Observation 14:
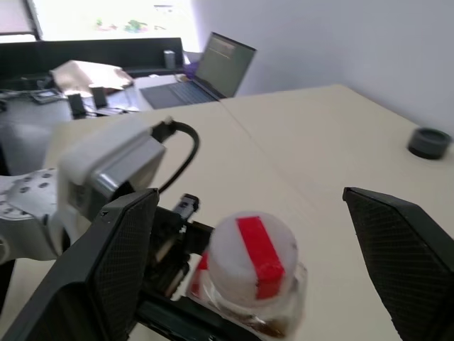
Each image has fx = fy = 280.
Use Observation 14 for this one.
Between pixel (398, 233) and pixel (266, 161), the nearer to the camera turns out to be pixel (398, 233).
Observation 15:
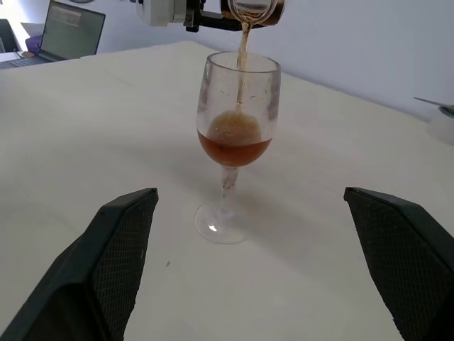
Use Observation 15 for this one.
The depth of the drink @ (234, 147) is twenty-three centimetres.
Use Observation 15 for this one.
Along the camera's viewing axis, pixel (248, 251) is thirty centimetres out.
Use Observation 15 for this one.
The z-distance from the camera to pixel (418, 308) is seven centimetres.
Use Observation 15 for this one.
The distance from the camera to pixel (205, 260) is twenty-eight centimetres.
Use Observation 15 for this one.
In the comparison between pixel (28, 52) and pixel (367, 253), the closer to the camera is pixel (367, 253).
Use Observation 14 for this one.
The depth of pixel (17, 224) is twenty centimetres.
